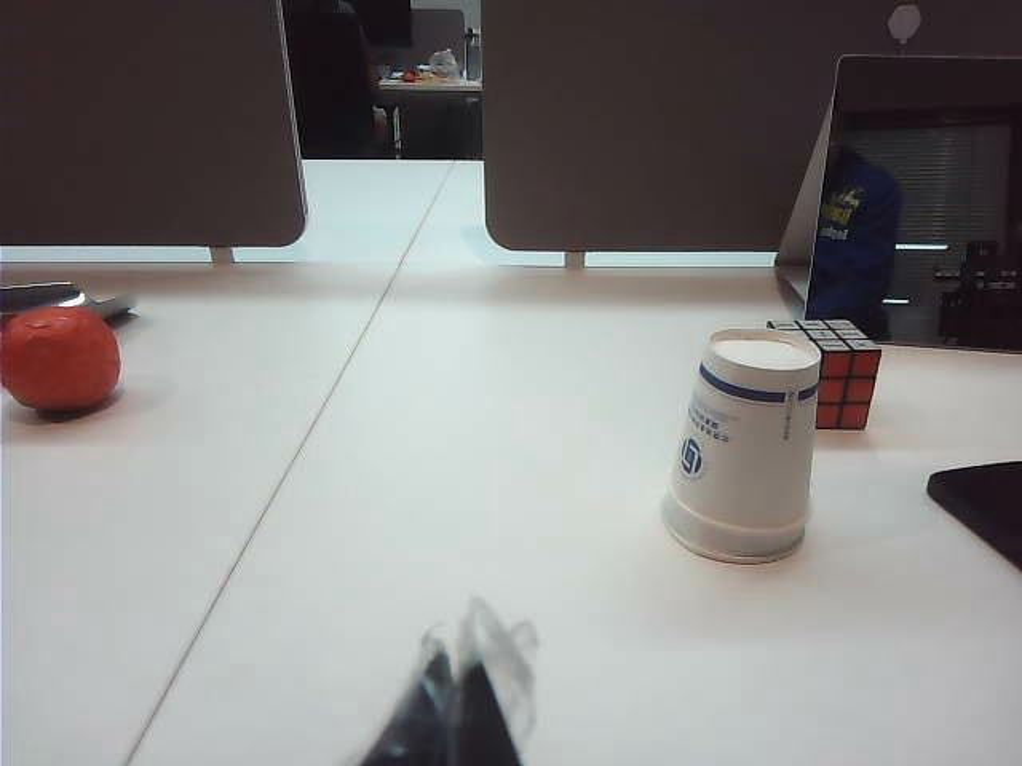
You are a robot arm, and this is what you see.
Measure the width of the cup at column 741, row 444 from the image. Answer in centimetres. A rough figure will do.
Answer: Approximately 6 cm.
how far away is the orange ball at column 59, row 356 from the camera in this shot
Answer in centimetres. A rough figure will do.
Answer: Around 47 cm.
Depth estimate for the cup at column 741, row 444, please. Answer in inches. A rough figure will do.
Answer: Roughly 13 in.
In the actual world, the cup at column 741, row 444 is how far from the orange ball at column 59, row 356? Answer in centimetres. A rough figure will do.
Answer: Straight line: 42 cm.
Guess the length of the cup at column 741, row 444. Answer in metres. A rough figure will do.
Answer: Estimated 0.12 m.
